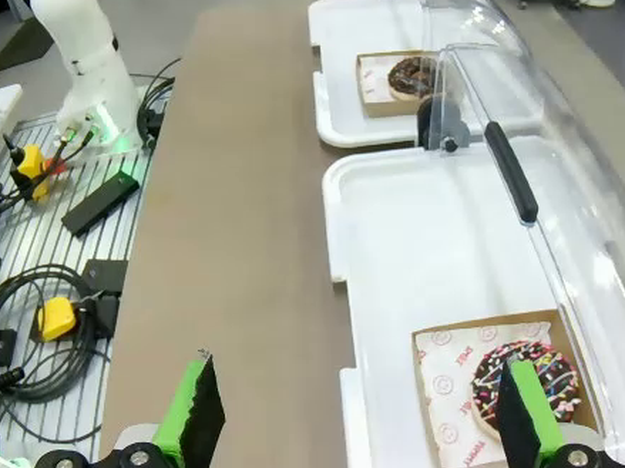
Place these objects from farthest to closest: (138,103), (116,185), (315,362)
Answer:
(138,103) → (116,185) → (315,362)

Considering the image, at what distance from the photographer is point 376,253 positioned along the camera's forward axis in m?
0.54

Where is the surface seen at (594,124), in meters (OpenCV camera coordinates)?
(1.176, -0.459, 1.907)

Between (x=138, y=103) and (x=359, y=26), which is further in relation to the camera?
(x=138, y=103)

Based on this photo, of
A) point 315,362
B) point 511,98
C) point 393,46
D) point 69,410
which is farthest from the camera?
point 393,46

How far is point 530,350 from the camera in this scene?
40.2cm

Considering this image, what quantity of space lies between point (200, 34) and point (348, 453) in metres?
0.85

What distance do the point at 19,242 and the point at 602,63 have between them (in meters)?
2.59

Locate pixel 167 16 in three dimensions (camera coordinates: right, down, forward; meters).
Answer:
(-0.934, -1.379, 3.003)

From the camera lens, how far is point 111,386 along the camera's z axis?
48.4cm

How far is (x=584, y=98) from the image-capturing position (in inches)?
79.67

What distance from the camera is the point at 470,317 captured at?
1.555ft

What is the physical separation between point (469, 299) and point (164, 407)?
0.31m

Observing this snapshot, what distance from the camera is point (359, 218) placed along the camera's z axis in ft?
1.87

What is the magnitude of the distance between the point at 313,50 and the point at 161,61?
202.5 cm

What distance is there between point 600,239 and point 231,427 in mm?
343

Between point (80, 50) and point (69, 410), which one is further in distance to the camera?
point (80, 50)

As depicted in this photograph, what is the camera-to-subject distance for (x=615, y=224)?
31.7 cm

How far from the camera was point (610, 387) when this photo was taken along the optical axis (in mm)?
240

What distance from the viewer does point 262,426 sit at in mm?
441

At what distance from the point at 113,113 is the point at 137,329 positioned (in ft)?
1.91

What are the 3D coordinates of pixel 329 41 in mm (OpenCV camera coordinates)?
(28, -332, 851)

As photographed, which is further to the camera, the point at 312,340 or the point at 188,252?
the point at 188,252
